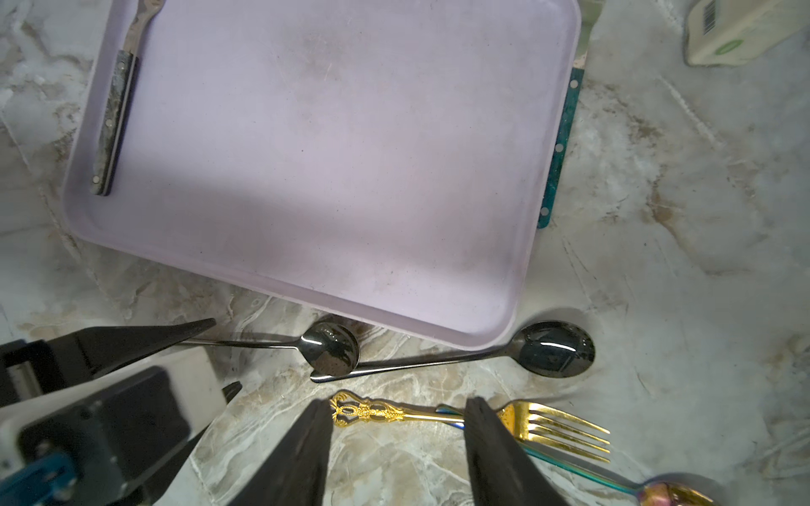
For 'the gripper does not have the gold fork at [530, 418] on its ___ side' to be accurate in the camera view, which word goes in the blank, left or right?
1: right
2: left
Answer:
2: left
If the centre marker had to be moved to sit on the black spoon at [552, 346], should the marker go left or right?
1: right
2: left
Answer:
1: right
